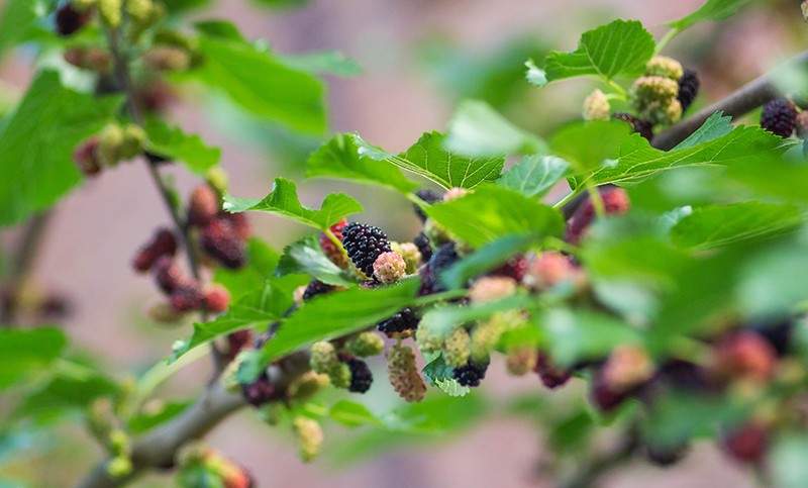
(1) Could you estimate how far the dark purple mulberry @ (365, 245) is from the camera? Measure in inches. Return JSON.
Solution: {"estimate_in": 22.2}
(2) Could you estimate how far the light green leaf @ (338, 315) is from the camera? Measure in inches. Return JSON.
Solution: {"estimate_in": 20.1}
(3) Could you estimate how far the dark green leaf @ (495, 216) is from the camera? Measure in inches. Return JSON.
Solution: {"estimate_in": 19.2}
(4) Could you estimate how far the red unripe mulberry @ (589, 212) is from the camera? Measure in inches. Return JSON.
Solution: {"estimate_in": 19.2}
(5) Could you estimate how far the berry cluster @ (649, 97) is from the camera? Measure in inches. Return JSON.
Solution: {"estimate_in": 25.1}
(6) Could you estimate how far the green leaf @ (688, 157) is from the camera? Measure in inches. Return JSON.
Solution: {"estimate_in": 22.2}
